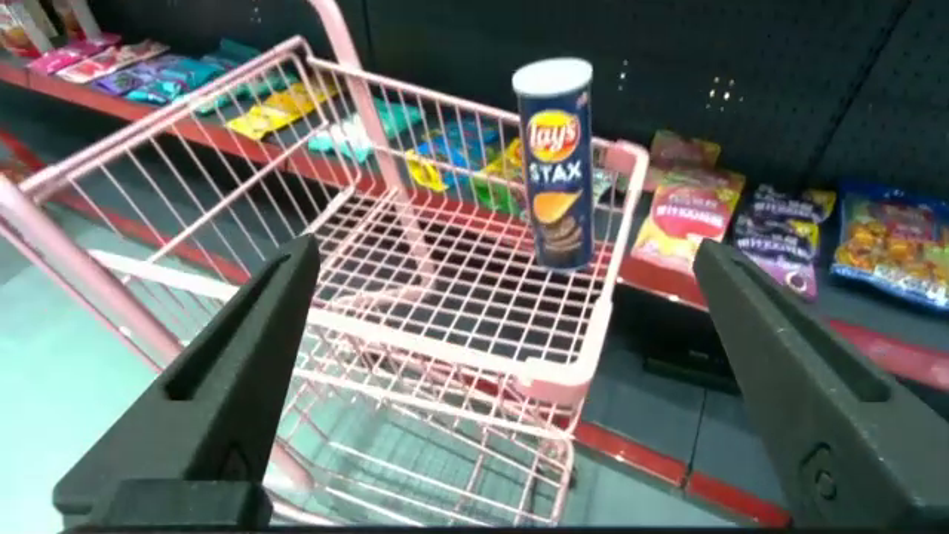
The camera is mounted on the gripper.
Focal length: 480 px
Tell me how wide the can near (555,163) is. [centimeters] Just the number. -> 6.1
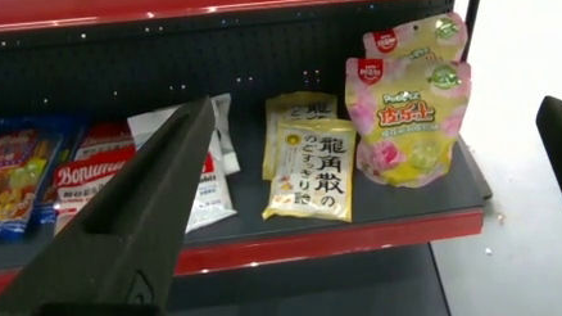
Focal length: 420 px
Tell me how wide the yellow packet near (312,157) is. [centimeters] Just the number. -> 12.1
